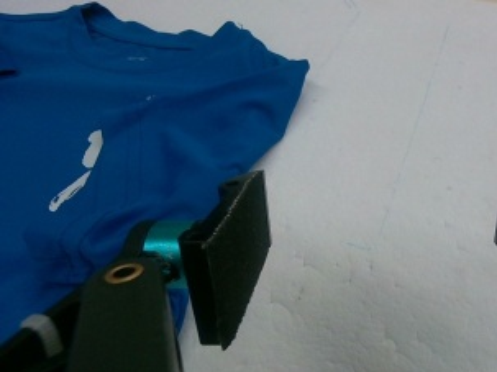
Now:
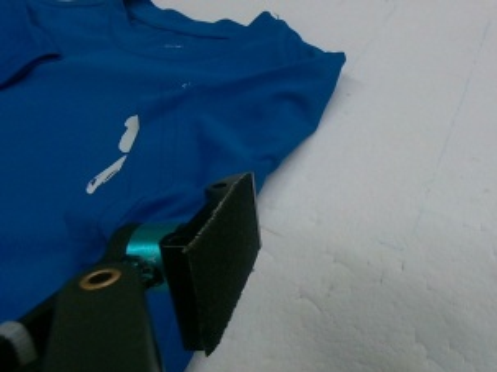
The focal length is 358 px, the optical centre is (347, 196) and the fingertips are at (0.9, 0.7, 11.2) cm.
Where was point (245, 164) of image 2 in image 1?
[213, 174]
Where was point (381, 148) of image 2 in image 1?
[347, 152]
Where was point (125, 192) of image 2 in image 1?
[90, 207]
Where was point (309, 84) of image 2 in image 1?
[274, 92]
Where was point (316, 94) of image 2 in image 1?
[281, 102]
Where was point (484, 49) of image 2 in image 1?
[444, 52]
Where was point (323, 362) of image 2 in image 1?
[296, 364]
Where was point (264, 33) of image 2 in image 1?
[229, 43]
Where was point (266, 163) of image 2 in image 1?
[234, 171]
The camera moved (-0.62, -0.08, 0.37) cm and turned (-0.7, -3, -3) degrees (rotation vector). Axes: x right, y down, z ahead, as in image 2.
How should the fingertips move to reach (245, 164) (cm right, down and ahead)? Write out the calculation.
Match in image 1: (213, 174)
Lens distortion: small
With the camera's turn undone = (213, 174) rotated by (0.7, 3, 3) degrees = (235, 164)
Disparity in x = 235 − 245 = -10 px
Pixels from centre = 235 − 347 = -112 px
Depth = (focal length × move right − pixels from centre × move ahead) / disparity = (358 × (-0.62) − (-112) × 0.37) / (-10) = (-221.96 − (-41.44)) / (-10) = -180.52 / (-10) = 18.1 cm
Right of the camera = (x − centre x) × depth / focal length = (245 − 347) × 18.1 / 358 = -5.2 cm
Down from the camera = (y − centre y) × depth / focal length = (164 − 196) × 18.1 / 358 = -1.6 cm
From the fingertips = (right, down, depth) − fingertips = (-5.2, -1.6, 18.1) − (0.9, 0.7, 11.2) = (-6.1, -2.3, 6.9) cm
Between the fingers? no
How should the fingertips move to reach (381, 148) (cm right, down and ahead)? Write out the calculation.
Match in image 1: (347, 152)
Lens distortion: small
With the camera's turn undone = (347, 152) rotated by (0.7, 3, 3) degrees = (368, 148)
Disparity in x = 368 − 381 = -13 px
Pixels from centre = 368 − 347 = 21 px
Depth = (focal length × move right − pixels from centre × move ahead) / disparity = (358 × (-0.62) − 21 × 0.37) / (-13) = (-221.96 − 7.77) / (-13) = -229.73 / (-13) = 17.7 cm
Right of the camera = (x − centre x) × depth / focal length = (381 − 347) × 17.7 / 358 = 1.7 cm
Down from the camera = (y − centre y) × depth / focal length = (148 − 196) × 17.7 / 358 = -2.4 cm
From the fingertips = (right, down, depth) − fingertips = (1.7, -2.4, 17.7) − (0.9, 0.7, 11.2) = (0.8, -3.1, 6.5) cm
Between the fingers? no
